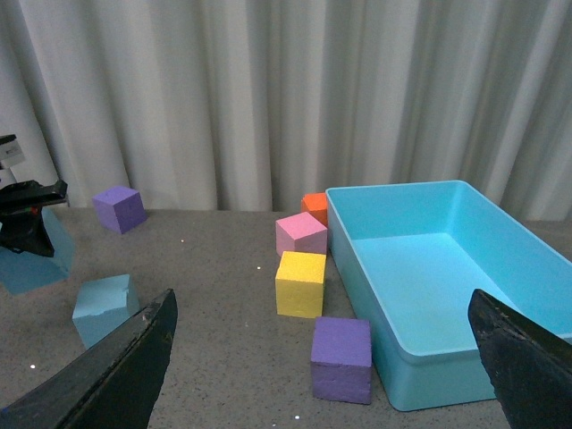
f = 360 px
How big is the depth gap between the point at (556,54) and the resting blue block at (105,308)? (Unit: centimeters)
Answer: About 17.7 centimeters.
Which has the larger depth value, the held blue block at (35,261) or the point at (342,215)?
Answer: The point at (342,215).
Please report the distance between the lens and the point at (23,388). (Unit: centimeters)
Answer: About 37.9 centimeters.
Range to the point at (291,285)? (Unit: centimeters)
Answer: About 43.9 centimeters.
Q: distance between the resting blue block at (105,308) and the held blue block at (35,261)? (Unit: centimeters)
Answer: About 8.6 centimeters.
